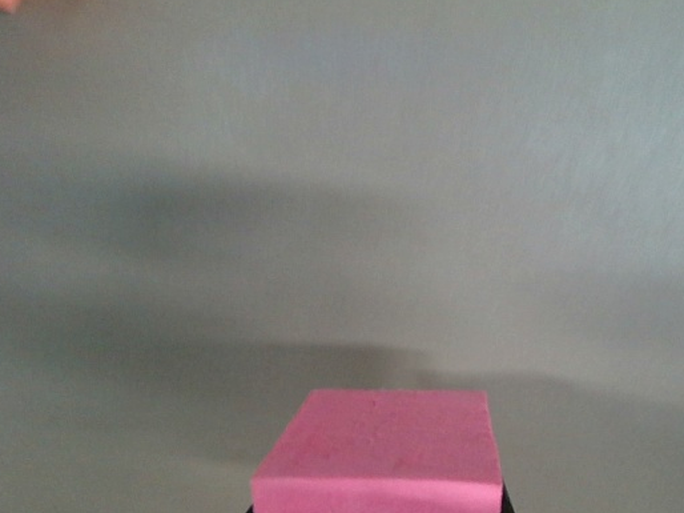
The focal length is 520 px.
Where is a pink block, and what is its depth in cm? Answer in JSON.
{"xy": [377, 492], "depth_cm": 11.4}
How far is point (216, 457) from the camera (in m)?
0.241
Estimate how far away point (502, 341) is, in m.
0.231
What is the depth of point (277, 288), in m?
0.226
